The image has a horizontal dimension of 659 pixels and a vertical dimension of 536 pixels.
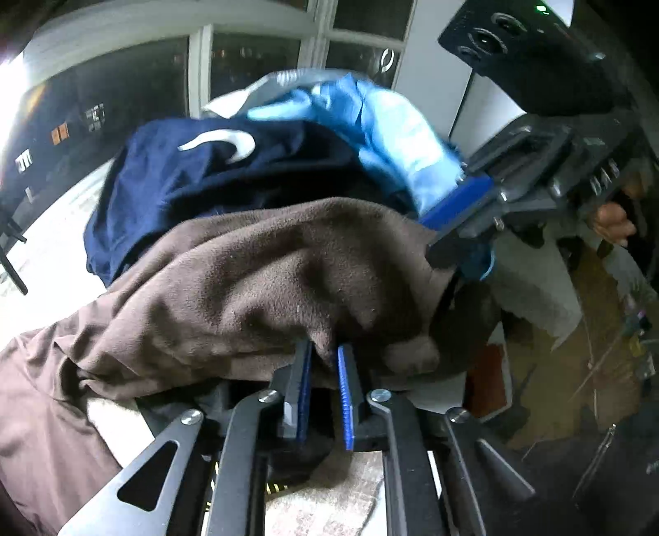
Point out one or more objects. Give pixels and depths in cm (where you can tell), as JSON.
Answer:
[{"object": "brown garment", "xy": [255, 280], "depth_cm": 11.3}, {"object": "light blue garment", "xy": [391, 128], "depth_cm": 23.3}, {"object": "navy garment", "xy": [214, 165], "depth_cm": 15.4}, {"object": "white table", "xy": [45, 264]}]

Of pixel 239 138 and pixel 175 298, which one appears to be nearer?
pixel 175 298

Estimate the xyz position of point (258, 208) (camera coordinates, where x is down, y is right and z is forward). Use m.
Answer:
(-0.046, -0.047, 0.162)

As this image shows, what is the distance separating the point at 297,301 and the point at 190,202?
0.373 ft

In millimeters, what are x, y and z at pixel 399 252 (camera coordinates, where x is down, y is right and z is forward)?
(-13, 38, 131)

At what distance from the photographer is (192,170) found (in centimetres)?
15.6

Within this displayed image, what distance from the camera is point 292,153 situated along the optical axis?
16.1cm

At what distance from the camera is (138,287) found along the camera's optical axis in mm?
117

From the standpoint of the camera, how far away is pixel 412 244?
130mm

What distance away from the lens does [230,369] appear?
13.2cm

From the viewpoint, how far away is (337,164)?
17.1cm

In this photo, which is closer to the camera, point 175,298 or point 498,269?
point 175,298

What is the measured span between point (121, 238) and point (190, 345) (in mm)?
159

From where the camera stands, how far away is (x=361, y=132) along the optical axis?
0.273 metres

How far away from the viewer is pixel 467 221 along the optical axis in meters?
0.109

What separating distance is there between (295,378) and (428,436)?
51 mm

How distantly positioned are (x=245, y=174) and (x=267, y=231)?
68 millimetres
